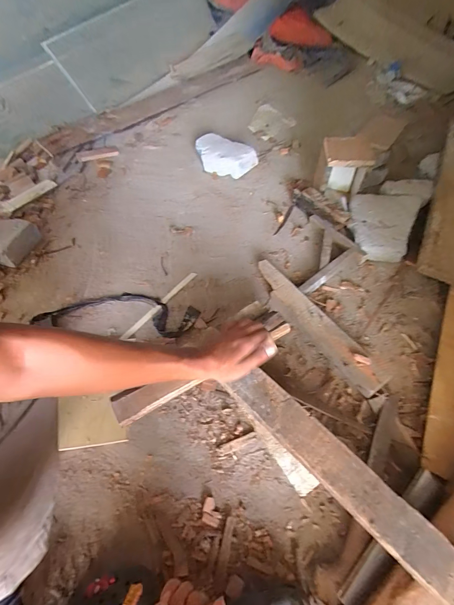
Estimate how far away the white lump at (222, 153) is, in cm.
103.8
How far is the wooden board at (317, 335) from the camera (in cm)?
69.1
